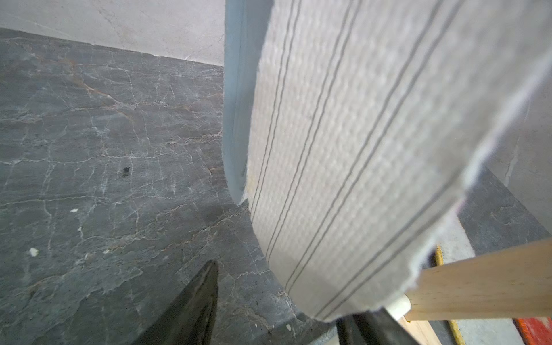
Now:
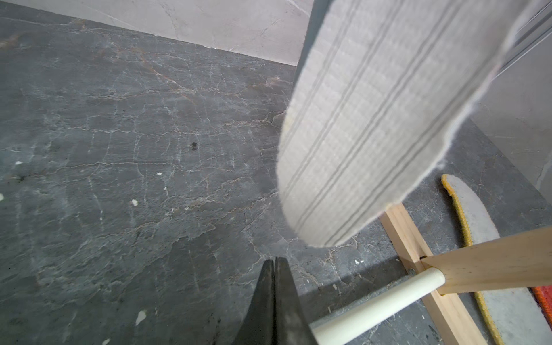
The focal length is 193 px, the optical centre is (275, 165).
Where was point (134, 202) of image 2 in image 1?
[33, 251]
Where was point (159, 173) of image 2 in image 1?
[74, 210]
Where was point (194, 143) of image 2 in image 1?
[126, 168]
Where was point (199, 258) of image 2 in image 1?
[116, 316]
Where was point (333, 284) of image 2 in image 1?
[287, 324]
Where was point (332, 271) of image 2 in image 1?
[286, 308]
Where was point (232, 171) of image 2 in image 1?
[172, 198]
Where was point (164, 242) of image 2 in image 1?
[68, 301]
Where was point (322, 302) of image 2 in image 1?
out of view
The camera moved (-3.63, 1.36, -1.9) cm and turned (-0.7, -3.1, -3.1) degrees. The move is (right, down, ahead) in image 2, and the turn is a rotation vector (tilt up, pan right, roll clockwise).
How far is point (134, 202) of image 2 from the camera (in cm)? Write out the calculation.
Same point in image 1: (33, 251)
Lens distortion: small
Without the rotation = (33, 251) rotated by (0.7, 3.1, 3.1) degrees = (55, 231)
Shift in x = 55 - 134 = -79 px
Pixels from centre = 55 - 275 = -220 px
Depth = (focal length * move right - pixels from centre * move ahead) / shift = (193 * (-3.63) - (-220) * (-1.9)) / (-79) = (-700.59 - 418) / (-79) = -1118.59 / (-79) = 14.2 cm
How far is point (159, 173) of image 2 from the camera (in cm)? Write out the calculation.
Same point in image 1: (74, 210)
Lens distortion: small
Without the rotation = (74, 210) rotated by (0.7, 3.1, 3.1) degrees = (93, 195)
Shift in x = 93 - 159 = -66 px
Pixels from centre = 93 - 275 = -182 px
Depth = (focal length * move right - pixels from centre * move ahead) / shift = (193 * (-3.63) - (-182) * (-1.9)) / (-66) = (-700.59 - 345.8) / (-66) = -1046.39 / (-66) = 15.9 cm
